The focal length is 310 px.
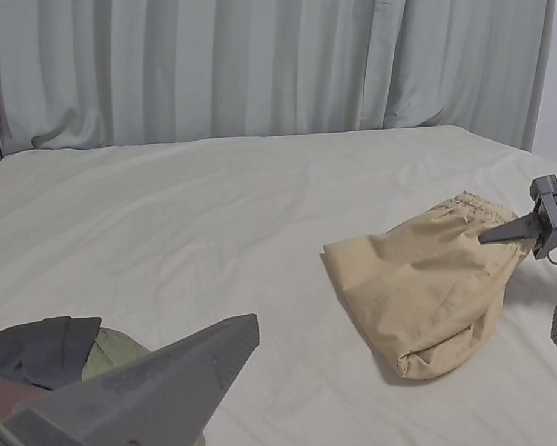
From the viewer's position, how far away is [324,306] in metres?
0.410

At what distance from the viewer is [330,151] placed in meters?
1.008

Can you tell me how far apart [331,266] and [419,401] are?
23.0cm

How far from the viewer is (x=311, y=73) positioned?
3.822 feet

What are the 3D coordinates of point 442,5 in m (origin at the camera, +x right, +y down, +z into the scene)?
(0.686, -0.998, 1.079)

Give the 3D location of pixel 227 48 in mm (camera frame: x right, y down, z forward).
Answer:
(-212, -588, 1036)

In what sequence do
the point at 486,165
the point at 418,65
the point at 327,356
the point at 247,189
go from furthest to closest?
the point at 418,65
the point at 486,165
the point at 247,189
the point at 327,356

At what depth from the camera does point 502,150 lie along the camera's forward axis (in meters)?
1.036

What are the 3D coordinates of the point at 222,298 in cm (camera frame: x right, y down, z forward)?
(-7.6, 9.8, 43.6)

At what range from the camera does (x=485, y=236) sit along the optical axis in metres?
0.330

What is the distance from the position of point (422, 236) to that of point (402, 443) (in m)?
0.265

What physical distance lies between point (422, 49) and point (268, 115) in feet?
2.521

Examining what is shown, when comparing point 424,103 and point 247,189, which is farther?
point 424,103

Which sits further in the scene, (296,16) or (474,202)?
(296,16)

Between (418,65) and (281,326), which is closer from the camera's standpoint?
(281,326)

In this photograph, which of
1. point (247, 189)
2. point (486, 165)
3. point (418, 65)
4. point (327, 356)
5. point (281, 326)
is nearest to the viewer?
point (327, 356)

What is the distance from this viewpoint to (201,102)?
1109mm

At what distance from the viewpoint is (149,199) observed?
0.694m

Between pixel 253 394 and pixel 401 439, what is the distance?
0.145 meters

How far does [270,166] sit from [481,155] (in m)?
0.775

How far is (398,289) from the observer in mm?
364

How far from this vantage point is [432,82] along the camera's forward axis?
127.0cm

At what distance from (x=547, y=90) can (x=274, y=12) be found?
184.7 cm
